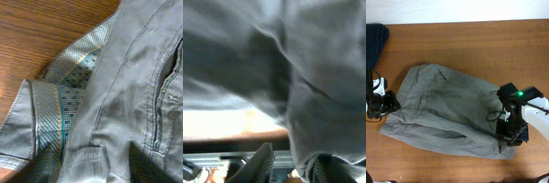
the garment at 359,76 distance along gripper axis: 2.4 inches
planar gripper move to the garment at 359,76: 2.3 inches to the right; 1.0 inches up
